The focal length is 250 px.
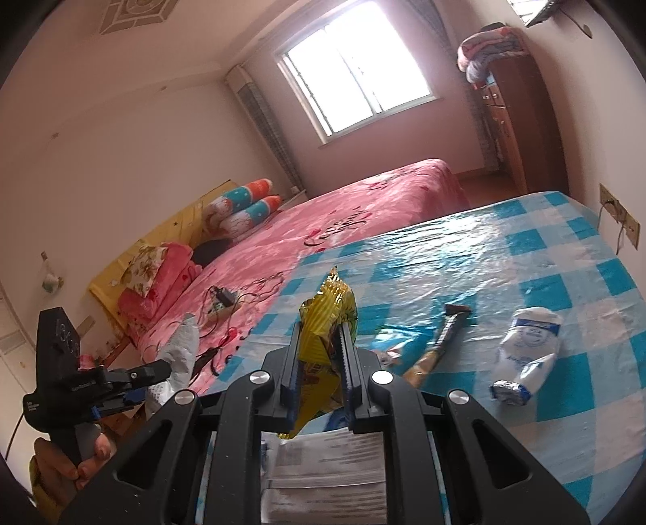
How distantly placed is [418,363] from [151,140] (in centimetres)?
295.6

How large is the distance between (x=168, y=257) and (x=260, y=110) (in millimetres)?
2230

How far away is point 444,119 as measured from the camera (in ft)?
6.278

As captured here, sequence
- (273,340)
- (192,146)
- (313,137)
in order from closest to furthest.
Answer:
(273,340) < (192,146) < (313,137)

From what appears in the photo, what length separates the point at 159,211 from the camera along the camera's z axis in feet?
6.598

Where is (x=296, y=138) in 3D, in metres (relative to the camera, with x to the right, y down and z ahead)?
(-0.359, -1.623, 2.841)

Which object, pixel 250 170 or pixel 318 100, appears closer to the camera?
pixel 318 100

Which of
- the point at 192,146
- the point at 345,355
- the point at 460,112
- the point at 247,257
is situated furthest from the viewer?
the point at 192,146

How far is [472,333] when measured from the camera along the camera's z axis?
0.218 m

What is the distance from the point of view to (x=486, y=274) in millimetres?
270

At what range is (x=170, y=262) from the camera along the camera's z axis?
1570mm

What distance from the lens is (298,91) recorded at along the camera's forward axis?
2451 millimetres

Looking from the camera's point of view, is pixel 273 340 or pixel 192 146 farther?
pixel 192 146

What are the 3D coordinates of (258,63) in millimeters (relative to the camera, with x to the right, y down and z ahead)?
(-855, -2606, 2306)

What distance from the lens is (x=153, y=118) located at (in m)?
1.897

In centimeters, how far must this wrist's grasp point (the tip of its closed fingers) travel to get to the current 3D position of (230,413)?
7.7

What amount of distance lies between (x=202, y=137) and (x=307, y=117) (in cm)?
127.6

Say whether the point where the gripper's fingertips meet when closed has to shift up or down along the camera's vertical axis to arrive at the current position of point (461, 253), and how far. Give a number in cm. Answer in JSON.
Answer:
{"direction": "up", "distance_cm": 5.7}

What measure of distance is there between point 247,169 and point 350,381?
3186 millimetres

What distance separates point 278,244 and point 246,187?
1.213 m

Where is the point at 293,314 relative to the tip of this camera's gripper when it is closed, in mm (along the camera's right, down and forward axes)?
(-57, 47, 306)

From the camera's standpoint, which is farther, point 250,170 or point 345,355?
point 250,170

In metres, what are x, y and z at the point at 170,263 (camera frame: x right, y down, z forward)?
(-1.127, -0.023, 1.568)

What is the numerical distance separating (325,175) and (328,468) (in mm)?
3109

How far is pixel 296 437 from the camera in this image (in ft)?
0.608

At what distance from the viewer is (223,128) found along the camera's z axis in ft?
8.534

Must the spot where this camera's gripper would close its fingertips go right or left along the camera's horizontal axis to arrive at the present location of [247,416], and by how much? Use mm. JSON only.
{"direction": "left", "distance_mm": 22}
